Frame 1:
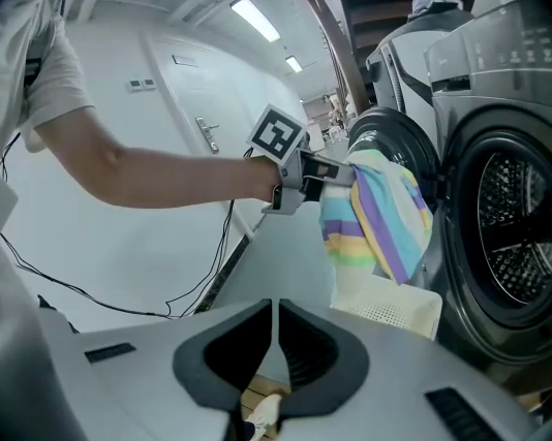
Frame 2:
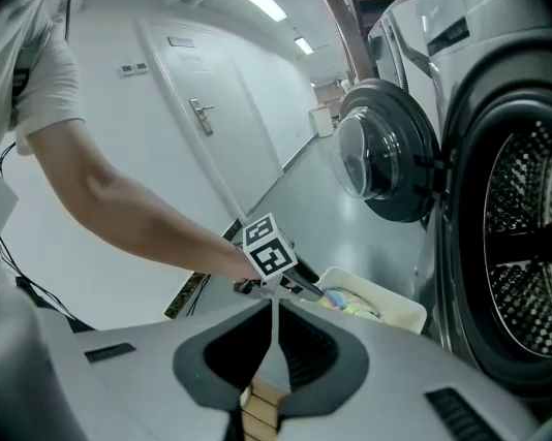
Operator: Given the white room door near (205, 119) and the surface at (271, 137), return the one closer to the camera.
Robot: the white room door near (205, 119)
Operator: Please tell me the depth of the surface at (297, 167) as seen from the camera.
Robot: 7.4 feet
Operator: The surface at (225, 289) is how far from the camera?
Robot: 2.9 feet
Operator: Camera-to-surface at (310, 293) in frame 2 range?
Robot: 0.9 feet
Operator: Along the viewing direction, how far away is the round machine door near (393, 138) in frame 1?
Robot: 1.3 feet
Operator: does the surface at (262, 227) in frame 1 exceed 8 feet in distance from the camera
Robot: no
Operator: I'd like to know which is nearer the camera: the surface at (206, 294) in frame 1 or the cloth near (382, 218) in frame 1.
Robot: the cloth near (382, 218) in frame 1
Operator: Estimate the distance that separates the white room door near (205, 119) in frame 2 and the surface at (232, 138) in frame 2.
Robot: 1.1 feet
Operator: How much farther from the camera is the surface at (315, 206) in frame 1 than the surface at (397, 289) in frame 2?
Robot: 3.4 feet
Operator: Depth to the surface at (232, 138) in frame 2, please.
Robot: 4.5 feet
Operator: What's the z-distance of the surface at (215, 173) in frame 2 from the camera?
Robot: 3.9 feet
